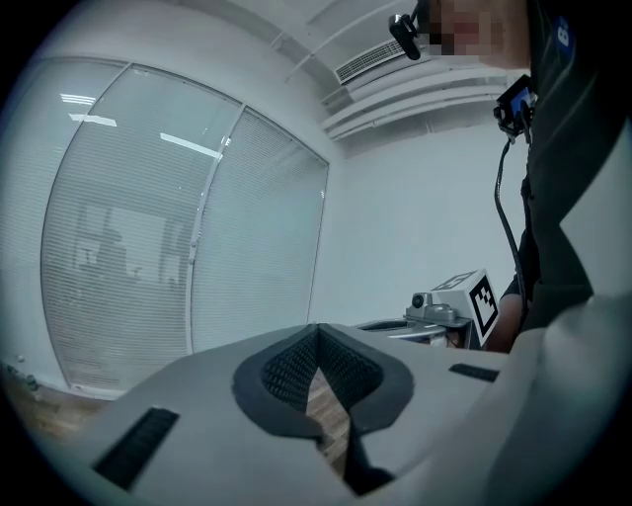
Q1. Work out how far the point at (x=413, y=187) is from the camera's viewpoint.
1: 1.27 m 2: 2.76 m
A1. 1

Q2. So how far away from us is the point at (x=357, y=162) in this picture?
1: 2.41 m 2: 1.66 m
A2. 2

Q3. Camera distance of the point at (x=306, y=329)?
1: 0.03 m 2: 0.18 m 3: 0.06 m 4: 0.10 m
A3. 4

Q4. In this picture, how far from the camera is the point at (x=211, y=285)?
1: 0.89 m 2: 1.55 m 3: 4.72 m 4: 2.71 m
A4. 1

